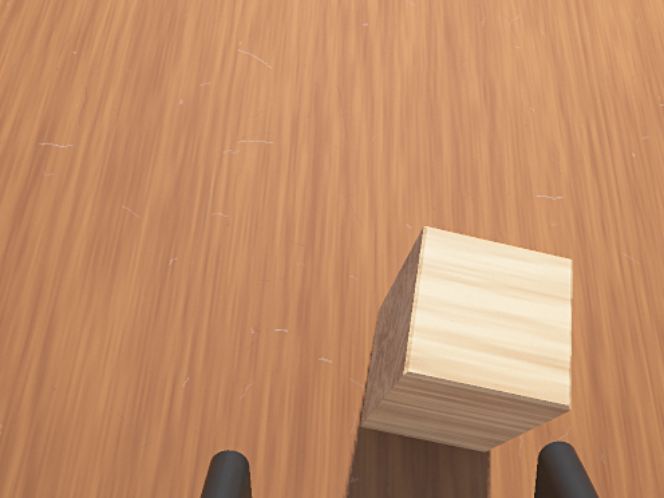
What's the camera depth reading for the block at column 471, row 343 (millimetres)? Digits only.
199
How far from the camera would you say the spot at pixel column 97, row 225 is (millimetres)? Digits only.
287
Estimate how far the spot at pixel column 38, row 474 lies from the spot at pixel column 653, row 226 in the physical scene. I need it in millimetres. Digits only.
290
